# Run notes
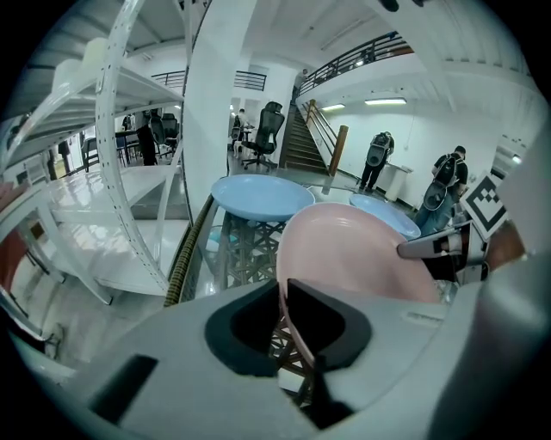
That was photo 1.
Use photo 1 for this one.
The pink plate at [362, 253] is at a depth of 0.5 ft.
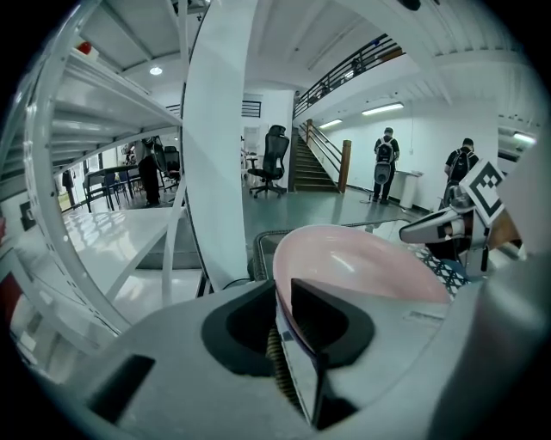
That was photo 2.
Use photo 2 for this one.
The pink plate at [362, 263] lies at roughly 0.5 ft from the camera.
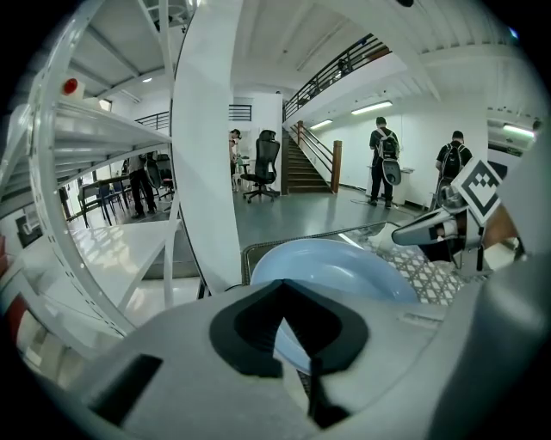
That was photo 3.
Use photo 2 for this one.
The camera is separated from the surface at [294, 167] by 8.2 ft.
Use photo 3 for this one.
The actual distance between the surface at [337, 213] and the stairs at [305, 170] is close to 6.8 ft.
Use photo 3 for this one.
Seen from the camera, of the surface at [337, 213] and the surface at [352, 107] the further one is the surface at [352, 107].
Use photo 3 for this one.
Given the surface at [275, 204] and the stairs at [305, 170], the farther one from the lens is the stairs at [305, 170].
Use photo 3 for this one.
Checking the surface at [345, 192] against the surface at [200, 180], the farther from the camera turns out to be the surface at [345, 192].
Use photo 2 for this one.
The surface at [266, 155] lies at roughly 6.1 ft from the camera.
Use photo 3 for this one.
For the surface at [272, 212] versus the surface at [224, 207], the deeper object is the surface at [272, 212].
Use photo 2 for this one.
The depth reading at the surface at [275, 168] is 6.5 ft.
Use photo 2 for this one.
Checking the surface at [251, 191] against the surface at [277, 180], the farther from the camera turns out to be the surface at [277, 180].
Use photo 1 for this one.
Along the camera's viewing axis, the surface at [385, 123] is 8.1 ft out.
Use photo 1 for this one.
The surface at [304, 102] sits 13.7 ft from the camera.
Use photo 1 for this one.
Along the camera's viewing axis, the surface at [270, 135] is 6.4 ft out.
